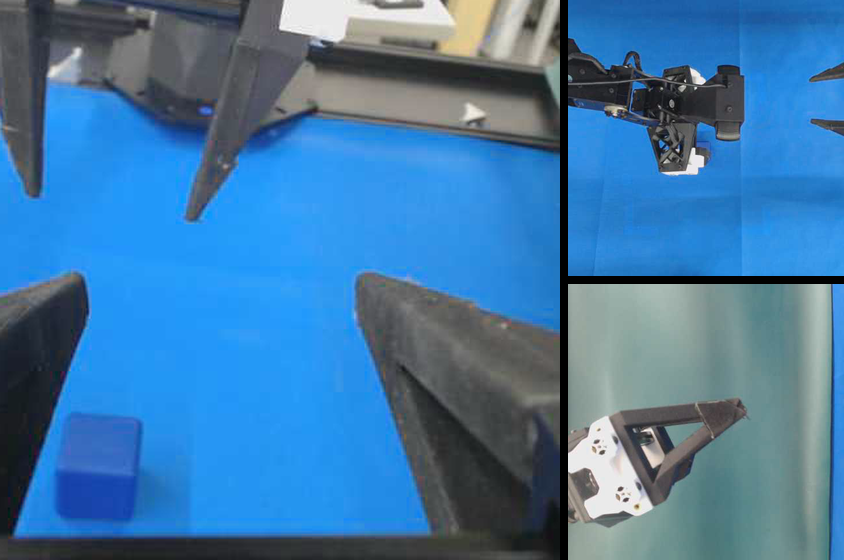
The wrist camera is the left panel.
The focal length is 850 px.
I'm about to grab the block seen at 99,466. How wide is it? Approximately 1.5 inches
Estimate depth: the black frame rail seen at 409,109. Approximately 32.4 inches
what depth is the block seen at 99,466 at Approximately 16.3 inches
